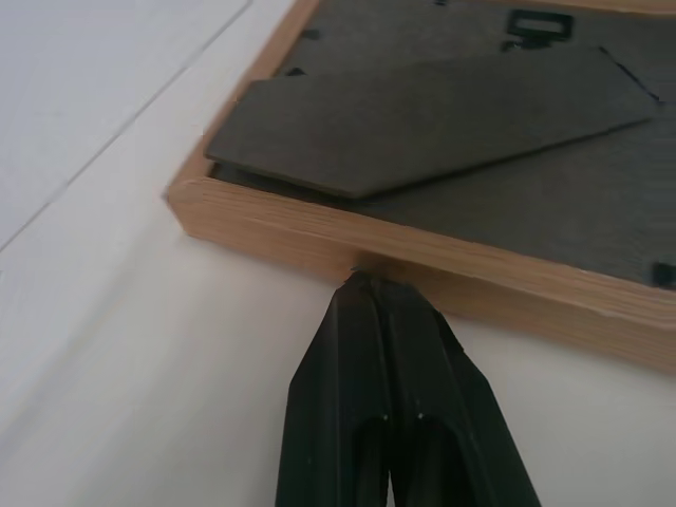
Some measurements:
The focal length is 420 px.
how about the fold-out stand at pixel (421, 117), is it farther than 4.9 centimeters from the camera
Yes
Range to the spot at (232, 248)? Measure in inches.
Depth: 4.8 inches.
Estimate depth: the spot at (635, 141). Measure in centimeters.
Looks like 10.8 centimeters.
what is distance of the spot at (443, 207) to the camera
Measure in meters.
Looks like 0.098 meters.
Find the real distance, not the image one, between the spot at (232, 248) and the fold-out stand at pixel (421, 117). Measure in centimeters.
That's roughly 6.4 centimeters.
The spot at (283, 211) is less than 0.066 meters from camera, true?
No
